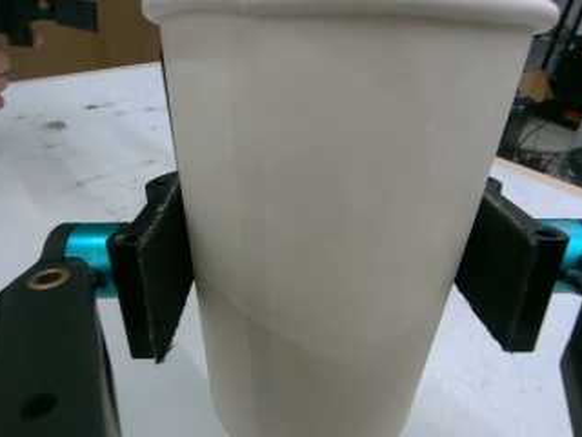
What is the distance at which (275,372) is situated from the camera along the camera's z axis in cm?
8.4

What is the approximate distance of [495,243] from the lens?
83 mm

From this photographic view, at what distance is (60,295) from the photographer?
0.205 feet

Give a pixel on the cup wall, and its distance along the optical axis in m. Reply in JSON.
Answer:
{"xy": [339, 182], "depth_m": 0.062}

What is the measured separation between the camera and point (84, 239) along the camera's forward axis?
8.2 centimetres

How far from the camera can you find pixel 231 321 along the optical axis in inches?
3.34

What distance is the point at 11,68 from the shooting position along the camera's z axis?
1.547 meters

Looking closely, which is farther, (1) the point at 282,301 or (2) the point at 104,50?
(2) the point at 104,50

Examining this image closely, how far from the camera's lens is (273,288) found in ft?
0.245

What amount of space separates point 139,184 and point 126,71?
1.186 ft

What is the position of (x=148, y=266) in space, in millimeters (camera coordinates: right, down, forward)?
(-27, 9, 75)

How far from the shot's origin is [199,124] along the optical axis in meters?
0.068

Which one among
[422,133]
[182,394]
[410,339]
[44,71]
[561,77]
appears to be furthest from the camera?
[561,77]

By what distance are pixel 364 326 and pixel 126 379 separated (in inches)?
6.59

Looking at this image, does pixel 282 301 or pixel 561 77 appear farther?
pixel 561 77

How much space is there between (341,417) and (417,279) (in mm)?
38

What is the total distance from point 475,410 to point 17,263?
0.959 ft

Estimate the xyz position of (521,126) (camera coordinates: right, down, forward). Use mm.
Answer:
(1001, -400, 1722)
